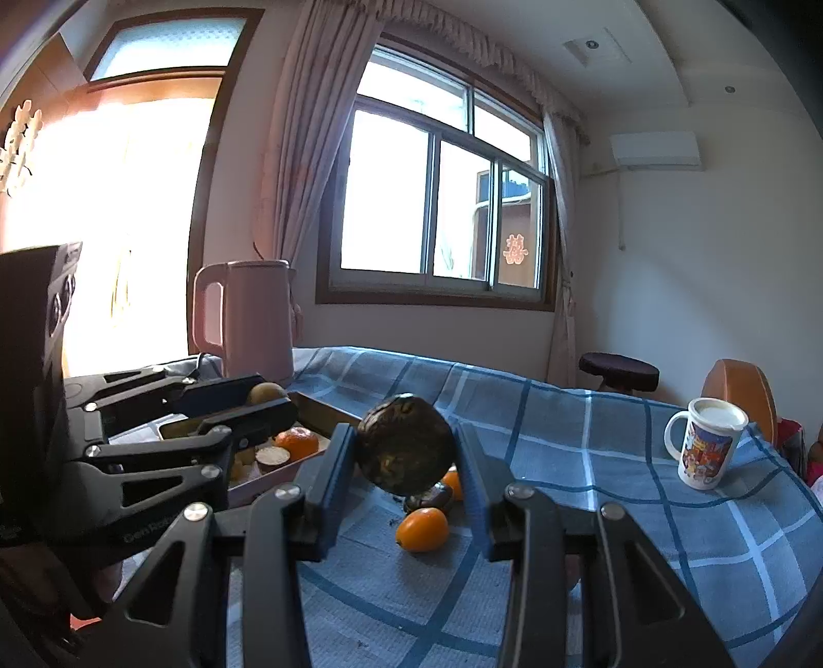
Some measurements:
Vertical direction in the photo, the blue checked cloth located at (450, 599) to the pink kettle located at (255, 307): up.
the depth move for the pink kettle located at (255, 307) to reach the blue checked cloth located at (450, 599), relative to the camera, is closer
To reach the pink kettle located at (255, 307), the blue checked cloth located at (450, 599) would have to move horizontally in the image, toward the left.
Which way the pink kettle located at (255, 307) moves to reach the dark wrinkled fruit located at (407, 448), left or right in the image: right.
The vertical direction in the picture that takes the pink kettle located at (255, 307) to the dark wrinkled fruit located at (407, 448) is down.
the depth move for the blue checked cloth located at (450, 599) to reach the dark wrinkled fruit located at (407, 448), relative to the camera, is closer
